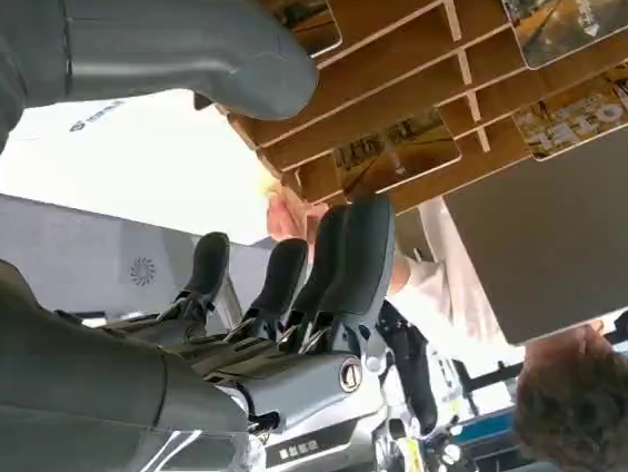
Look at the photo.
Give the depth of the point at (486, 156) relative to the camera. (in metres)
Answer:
Around 0.266 metres
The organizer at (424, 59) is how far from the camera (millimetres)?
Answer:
Around 209 millimetres
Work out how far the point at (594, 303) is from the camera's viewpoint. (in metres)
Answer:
Around 0.327 metres
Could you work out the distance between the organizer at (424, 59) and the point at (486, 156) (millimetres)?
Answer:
Around 81 millimetres
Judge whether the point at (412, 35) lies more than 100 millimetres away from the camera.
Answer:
Yes
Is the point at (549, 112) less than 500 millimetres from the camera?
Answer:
Yes
